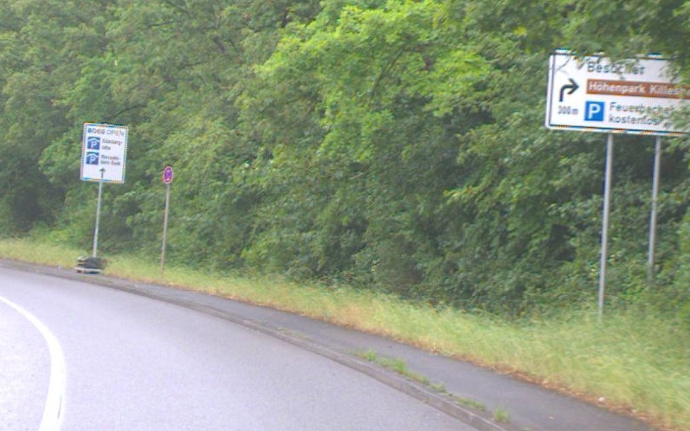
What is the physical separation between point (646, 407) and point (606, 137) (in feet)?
50.6

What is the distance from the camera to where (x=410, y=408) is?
25.5 meters

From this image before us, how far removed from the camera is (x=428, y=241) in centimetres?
5398

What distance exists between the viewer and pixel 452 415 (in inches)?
983

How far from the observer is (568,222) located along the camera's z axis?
136 ft

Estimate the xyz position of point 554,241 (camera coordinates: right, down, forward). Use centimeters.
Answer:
(314, 37, 4449)

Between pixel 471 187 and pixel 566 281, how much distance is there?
137 inches

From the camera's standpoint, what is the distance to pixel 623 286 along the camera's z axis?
1554 inches

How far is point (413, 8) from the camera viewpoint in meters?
45.9

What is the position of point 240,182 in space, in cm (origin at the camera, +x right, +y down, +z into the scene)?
(-268, -84, 7617)

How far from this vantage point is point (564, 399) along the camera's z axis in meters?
25.9

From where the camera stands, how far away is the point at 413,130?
47.1m

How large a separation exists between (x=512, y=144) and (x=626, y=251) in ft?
10.4

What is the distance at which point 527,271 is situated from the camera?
145 ft

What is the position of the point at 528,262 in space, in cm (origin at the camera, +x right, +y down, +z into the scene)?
(273, 70, 4414)
